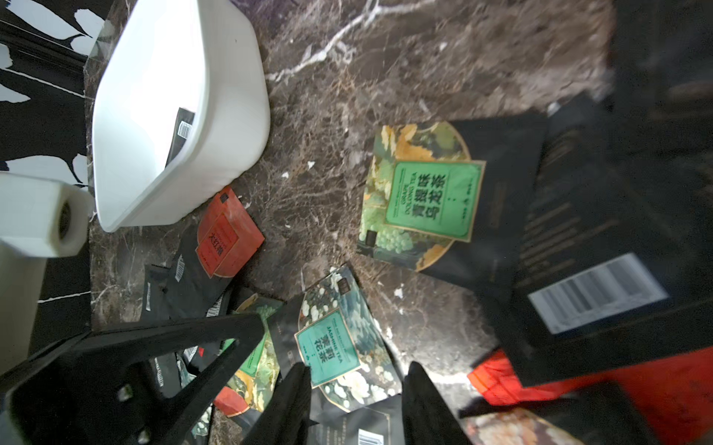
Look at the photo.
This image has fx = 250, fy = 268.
Estimate how far from the lens the spot at x=449, y=103 is. (in m) The estimated depth of the spot at x=449, y=103 from the camera is 0.14 m.
Compared to the spot at x=518, y=408, how much farther from the lens is the spot at x=380, y=43, in m? The camera's distance to the spot at x=380, y=43 is greater than its distance to the spot at x=518, y=408 by 0.05 m.
does the spot at x=504, y=310 exceed 0.05 m in distance from the camera Yes.
Is the spot at x=200, y=327 further back in the scene than the spot at x=316, y=202? No.
depth of the spot at x=286, y=321
(in m) From the lens, the spot at x=286, y=321 is about 0.20 m away.
